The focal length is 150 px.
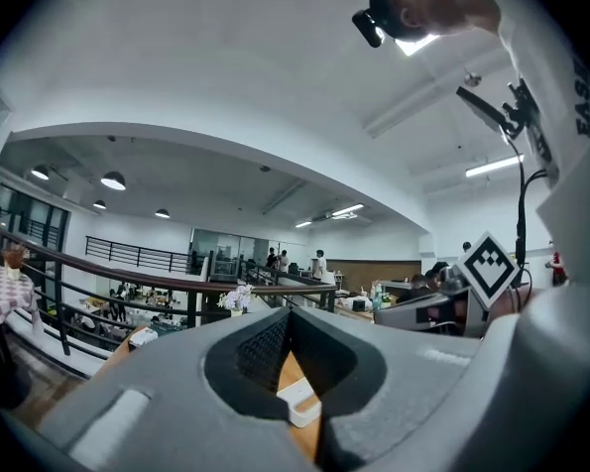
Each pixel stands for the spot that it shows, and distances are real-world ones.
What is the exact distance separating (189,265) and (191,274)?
0.366m

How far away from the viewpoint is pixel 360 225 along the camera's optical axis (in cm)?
549.3

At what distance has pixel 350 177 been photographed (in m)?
1.761

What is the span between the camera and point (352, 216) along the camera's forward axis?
469.3 centimetres

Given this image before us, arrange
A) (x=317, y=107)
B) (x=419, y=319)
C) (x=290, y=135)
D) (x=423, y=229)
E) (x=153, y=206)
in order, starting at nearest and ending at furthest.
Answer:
1. (x=419, y=319)
2. (x=290, y=135)
3. (x=317, y=107)
4. (x=423, y=229)
5. (x=153, y=206)

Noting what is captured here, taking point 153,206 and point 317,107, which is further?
point 153,206

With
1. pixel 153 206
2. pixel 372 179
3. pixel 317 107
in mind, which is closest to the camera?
pixel 317 107

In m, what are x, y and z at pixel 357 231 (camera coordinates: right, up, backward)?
(2.419, 0.172, -5.575)

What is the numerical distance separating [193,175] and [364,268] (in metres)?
6.527

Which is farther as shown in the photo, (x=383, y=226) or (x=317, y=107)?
(x=383, y=226)

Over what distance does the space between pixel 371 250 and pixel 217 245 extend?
228.76 inches

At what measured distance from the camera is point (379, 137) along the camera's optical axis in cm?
229.8

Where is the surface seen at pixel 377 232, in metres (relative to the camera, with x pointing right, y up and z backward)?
(2.873, 0.119, -4.876)

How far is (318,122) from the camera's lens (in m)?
1.655

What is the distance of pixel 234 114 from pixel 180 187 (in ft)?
16.825

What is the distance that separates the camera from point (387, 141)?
92.46 inches

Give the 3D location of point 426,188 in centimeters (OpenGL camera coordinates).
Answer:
(355.8, 126.1, -320.3)

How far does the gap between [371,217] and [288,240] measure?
3.463 m

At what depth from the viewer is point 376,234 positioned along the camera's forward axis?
16.069 ft

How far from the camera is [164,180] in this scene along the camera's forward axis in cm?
407.3

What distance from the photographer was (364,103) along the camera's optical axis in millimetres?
1790

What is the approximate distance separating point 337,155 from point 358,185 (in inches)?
18.74

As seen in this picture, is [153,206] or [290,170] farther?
[153,206]
